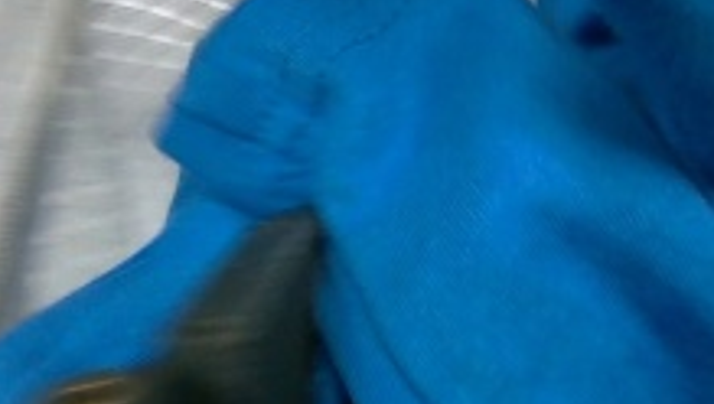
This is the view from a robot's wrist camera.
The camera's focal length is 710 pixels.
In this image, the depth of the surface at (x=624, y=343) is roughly 7.6 cm.
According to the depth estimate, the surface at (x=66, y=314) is 10.4 cm from the camera.
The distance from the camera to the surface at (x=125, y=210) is 16.4 cm.
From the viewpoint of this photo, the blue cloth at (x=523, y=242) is 8.2 cm away.
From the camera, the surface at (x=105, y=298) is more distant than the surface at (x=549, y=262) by 2.3 cm.
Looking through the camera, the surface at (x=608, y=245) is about 7.9 cm away.
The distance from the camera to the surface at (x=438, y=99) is 9.2 cm.
